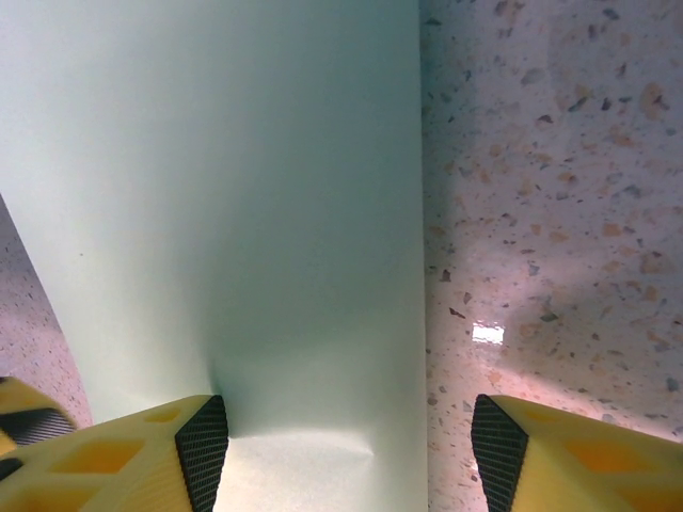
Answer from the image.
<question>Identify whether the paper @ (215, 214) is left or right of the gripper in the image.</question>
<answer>left</answer>
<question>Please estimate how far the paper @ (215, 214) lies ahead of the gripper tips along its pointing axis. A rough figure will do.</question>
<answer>2 cm</answer>
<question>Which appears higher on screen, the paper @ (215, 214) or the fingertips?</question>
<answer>the paper @ (215, 214)</answer>
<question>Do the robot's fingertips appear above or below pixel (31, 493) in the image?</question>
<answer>above</answer>
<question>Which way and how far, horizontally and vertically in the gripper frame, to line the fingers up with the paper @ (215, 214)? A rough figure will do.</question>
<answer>3 cm left and 4 cm up</answer>
